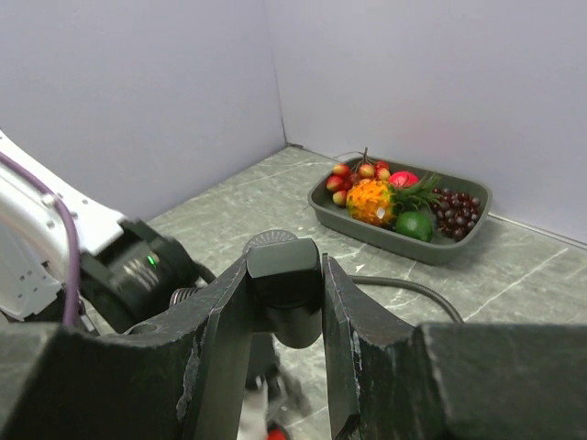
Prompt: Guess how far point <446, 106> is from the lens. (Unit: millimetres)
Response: 755 mm.

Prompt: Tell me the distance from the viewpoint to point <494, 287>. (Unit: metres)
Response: 0.626 m.

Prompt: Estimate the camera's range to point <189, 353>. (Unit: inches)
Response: 2.5 in.

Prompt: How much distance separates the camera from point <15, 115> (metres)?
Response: 0.674 m.

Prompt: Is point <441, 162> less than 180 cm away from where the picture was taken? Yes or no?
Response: Yes.

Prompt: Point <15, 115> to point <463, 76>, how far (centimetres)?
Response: 86.2 cm.

